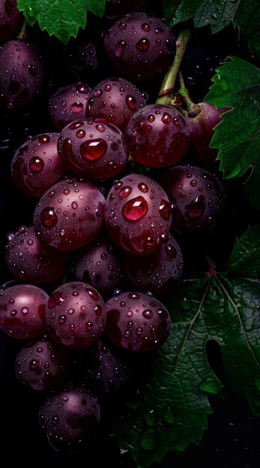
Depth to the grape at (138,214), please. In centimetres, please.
About 25.3 cm.
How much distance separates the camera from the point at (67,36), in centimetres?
About 27.9 cm.
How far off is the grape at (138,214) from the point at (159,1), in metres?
About 0.083 m.
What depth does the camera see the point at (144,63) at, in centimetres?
About 27.6 cm.
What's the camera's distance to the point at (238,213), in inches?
About 11.7 in.
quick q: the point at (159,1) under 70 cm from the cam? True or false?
True.
